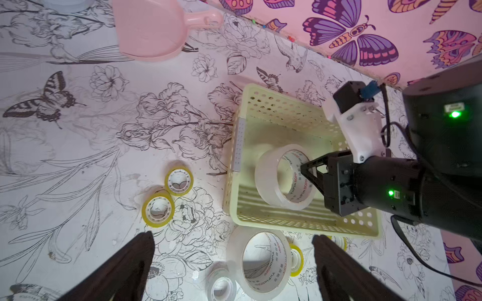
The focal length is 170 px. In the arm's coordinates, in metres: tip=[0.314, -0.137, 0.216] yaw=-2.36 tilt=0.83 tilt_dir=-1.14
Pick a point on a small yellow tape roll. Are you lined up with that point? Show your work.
Small yellow tape roll: at (158, 207)
Going straight down, the gripper lands at: (188, 216)
Offset right in the picture: about -0.048 m
Offset up in the picture: about 0.014 m
Picture right, in the arm's axes = (cos(yaw), sin(yaw)) = (cos(-2.36), sin(-2.36)) = (-0.710, -0.704)
Picture up, in the arm's axes = (-sin(yaw), cos(yaw)) = (0.704, -0.710)
Move = offset right * picture right + offset up * picture up = -0.048 * (-0.710, -0.704) + 0.014 * (0.704, -0.710) = (0.044, 0.024) m
Goal = tip + move = (0.314, -0.137) + (0.044, 0.024) = (0.358, -0.113) m
Distance to move = sqrt(0.044^2 + 0.024^2) = 0.050 m
Lined up (within 0.02 m)? 0.050 >= 0.02, so no
